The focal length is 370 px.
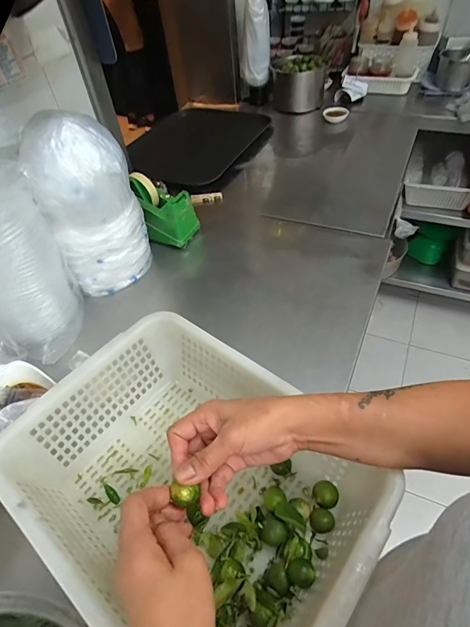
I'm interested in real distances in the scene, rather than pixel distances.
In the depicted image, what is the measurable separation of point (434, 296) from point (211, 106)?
4.296 feet

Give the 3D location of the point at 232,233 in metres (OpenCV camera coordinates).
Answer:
(-0.006, -0.175, 0.816)

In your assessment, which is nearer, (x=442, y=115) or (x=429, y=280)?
(x=442, y=115)

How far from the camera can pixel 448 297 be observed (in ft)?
5.573

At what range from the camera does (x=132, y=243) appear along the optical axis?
0.657 meters

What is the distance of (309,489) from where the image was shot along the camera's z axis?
16.83 inches

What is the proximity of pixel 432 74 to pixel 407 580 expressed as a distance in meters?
1.451

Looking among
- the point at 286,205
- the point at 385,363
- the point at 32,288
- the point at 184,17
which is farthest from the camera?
the point at 385,363

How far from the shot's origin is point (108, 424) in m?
0.487

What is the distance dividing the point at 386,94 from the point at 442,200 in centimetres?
42.7

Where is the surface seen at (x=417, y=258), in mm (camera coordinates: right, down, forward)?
(830, -251, 1695)

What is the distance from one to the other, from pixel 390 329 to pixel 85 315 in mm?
1403

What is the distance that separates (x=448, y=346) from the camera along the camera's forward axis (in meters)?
1.635

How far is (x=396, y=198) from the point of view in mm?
1288

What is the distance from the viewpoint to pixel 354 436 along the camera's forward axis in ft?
1.074

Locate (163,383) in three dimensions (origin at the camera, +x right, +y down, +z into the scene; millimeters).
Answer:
(-103, 101, 537)

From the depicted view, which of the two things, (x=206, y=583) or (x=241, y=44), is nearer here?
(x=206, y=583)

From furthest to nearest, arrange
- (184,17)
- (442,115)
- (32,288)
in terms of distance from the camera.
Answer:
1. (184,17)
2. (442,115)
3. (32,288)

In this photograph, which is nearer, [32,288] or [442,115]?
[32,288]

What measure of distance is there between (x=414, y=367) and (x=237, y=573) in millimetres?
1466

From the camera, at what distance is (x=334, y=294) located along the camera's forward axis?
2.133 ft

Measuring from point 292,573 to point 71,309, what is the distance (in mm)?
513

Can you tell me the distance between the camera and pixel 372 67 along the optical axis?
124.8 cm
